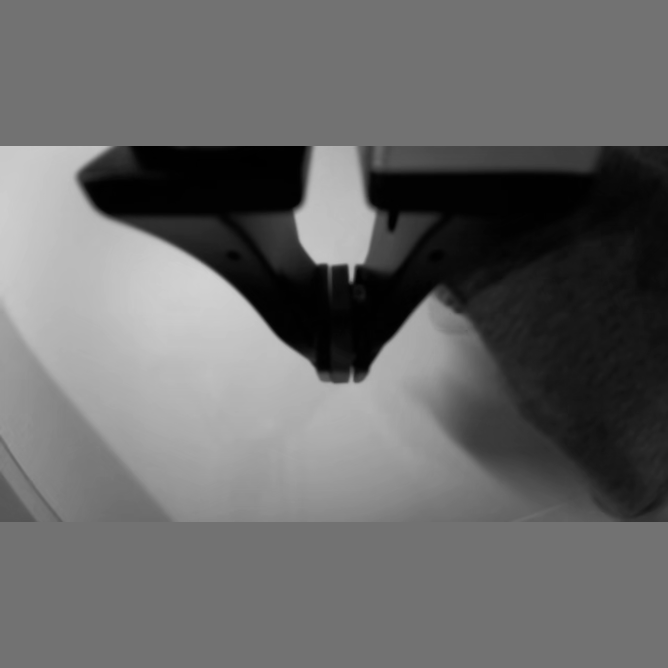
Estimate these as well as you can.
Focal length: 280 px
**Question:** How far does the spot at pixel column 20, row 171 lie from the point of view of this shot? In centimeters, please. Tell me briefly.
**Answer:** 27 cm or so.

